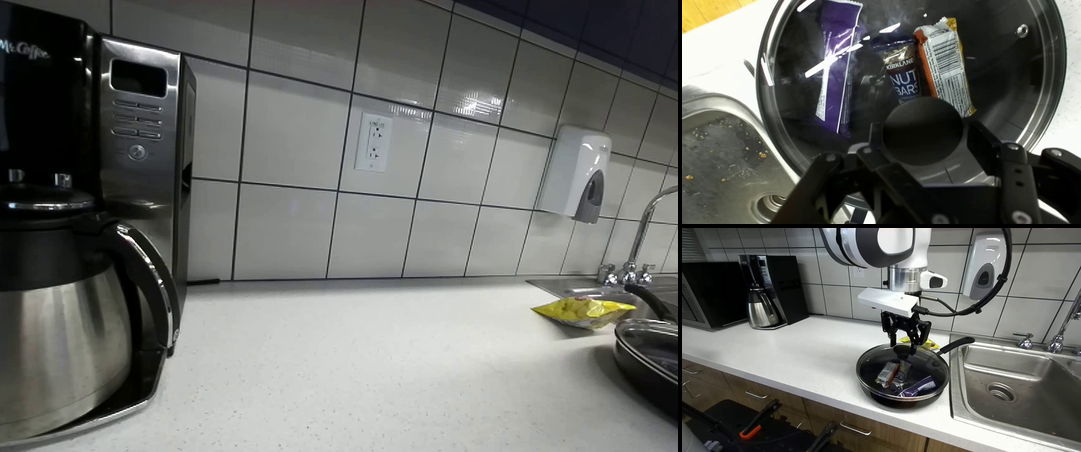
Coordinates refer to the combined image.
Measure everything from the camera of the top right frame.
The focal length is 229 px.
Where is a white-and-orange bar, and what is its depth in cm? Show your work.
Location: (945, 62)
Opposite edges: (925, 74), (964, 65)
Apparent span = √((964 - 925)² + (74 - 65)²) = 40 px
Physical span ≈ 3.9 cm
Depth = focal length × physical span / apparent span = 229 × 3.9 / 40 = 22.3 cm
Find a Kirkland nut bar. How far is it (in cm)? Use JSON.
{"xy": [901, 74], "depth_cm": 24.0}
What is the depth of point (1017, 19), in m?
0.214
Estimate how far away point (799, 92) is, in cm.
24.4
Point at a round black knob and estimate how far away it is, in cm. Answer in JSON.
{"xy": [923, 131], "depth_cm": 16.3}
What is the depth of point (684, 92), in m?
0.265
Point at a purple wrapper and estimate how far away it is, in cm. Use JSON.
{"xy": [836, 68], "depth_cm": 23.4}
